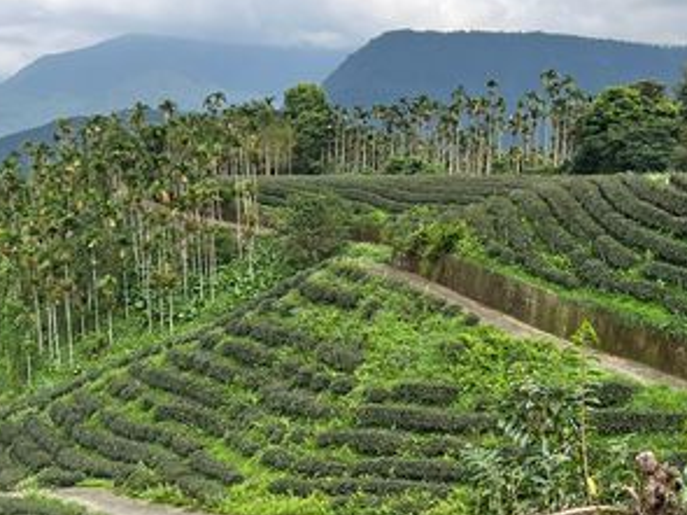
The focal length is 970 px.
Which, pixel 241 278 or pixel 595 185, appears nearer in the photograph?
pixel 595 185

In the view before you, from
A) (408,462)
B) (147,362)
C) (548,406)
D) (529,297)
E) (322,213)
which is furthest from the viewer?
(322,213)

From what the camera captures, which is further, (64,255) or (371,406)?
(64,255)

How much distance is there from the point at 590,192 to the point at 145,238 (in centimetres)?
3620

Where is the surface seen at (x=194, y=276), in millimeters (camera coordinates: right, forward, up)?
(-11600, 79036, -1461)

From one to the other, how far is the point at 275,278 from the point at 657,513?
65.5 metres

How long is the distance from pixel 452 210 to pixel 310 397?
20508 millimetres

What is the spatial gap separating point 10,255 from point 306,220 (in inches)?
936

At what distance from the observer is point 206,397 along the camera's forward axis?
49.2 meters

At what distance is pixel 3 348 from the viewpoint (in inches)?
3309

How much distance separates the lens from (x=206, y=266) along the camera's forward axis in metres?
81.1

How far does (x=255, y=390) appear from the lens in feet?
158

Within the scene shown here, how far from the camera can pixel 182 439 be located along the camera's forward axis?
46425 millimetres

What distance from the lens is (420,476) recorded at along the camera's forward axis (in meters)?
36.6

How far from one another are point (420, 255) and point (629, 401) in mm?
20165

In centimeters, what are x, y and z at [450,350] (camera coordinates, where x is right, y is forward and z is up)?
(492, 4411, -427)

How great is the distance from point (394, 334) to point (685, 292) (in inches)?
555

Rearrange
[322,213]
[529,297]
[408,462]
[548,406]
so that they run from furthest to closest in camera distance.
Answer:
[322,213], [529,297], [408,462], [548,406]

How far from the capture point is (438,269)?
176ft

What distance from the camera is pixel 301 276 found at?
6030 centimetres

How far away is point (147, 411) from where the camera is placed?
167ft

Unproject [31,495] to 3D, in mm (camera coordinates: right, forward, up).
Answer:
(-13011, 43293, -10028)

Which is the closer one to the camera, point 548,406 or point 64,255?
point 548,406
